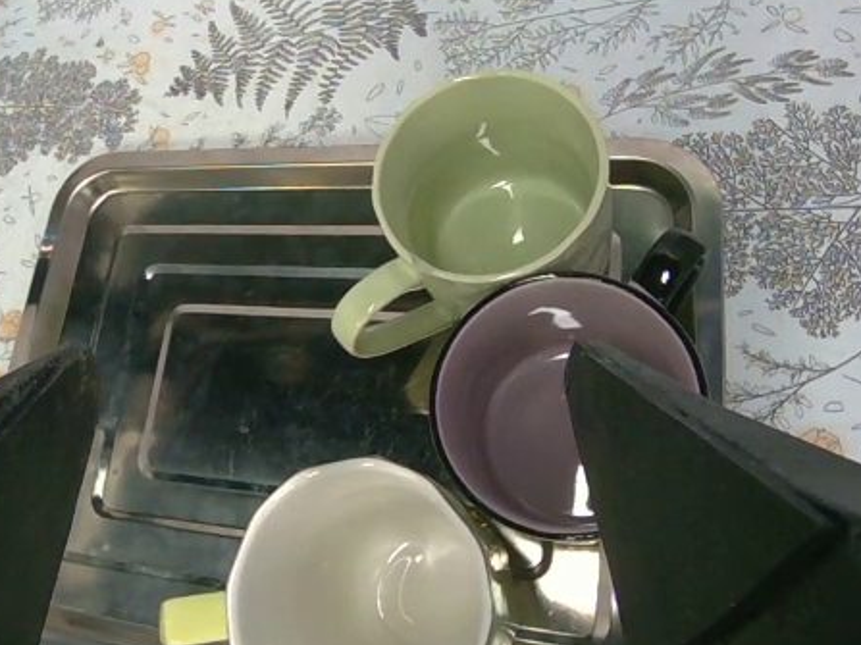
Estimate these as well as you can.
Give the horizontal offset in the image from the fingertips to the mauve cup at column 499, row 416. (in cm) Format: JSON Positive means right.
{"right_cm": 6.4}
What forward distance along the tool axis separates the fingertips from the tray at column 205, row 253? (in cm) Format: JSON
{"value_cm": 20.5}
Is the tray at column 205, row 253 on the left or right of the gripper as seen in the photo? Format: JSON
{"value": "left"}
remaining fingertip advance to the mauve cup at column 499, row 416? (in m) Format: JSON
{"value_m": 0.079}
